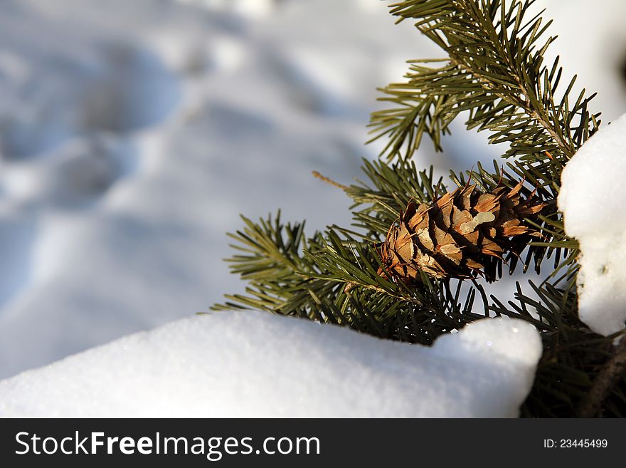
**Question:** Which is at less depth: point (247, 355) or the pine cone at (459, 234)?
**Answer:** point (247, 355)

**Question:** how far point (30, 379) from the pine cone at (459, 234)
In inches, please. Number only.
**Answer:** 6.4

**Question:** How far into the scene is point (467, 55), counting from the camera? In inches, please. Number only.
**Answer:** 14.4

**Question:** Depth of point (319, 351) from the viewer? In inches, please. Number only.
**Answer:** 10.4

